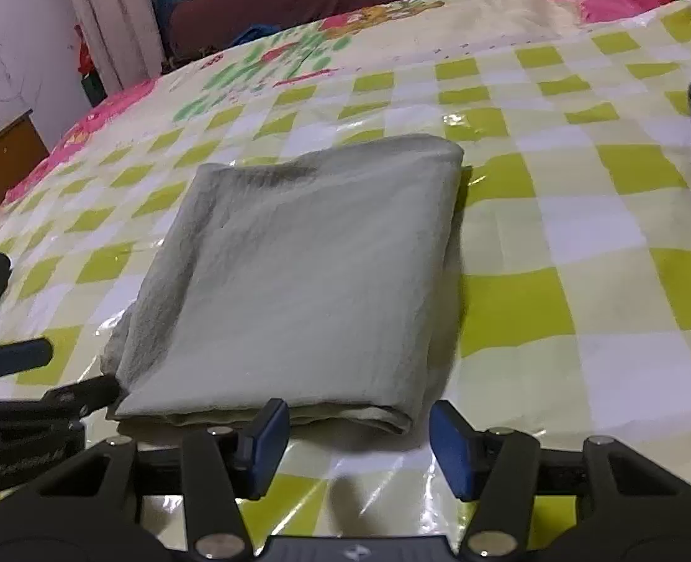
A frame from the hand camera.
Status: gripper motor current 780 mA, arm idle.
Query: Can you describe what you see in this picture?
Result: A folded grey cloth lies on a shiny green-and-white checked cover in front of my gripper, with a floral fabric behind it and part of another black device at the left edge.
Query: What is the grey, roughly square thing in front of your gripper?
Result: It is a folded piece of grey cloth.
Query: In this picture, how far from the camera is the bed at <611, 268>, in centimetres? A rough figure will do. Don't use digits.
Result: Twenty-one centimetres.
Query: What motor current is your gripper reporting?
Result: My gripper motor current is 780 mA.
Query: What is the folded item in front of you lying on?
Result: A checked plastic-looking cover
